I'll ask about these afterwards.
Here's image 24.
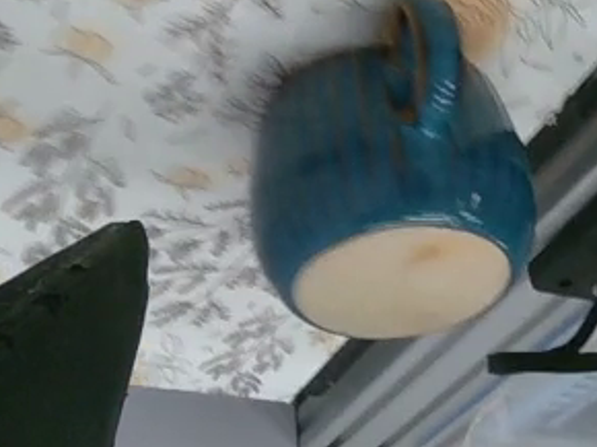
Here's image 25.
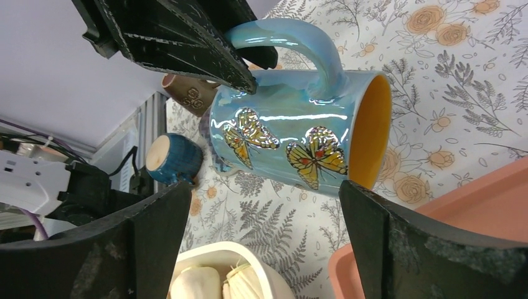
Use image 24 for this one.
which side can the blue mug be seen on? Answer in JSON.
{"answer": "right"}
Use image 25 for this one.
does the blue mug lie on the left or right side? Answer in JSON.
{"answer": "left"}
